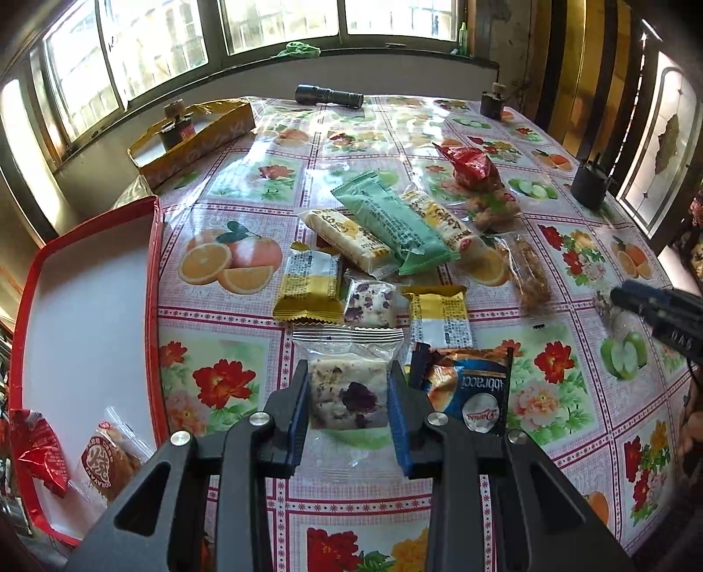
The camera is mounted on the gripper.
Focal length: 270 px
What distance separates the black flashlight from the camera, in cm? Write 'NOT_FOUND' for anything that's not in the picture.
47.0
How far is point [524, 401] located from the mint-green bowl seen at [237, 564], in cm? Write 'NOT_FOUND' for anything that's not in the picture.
NOT_FOUND
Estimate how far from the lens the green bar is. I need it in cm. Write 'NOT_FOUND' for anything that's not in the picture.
21.3
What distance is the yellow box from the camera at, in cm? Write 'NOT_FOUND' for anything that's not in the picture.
27.0
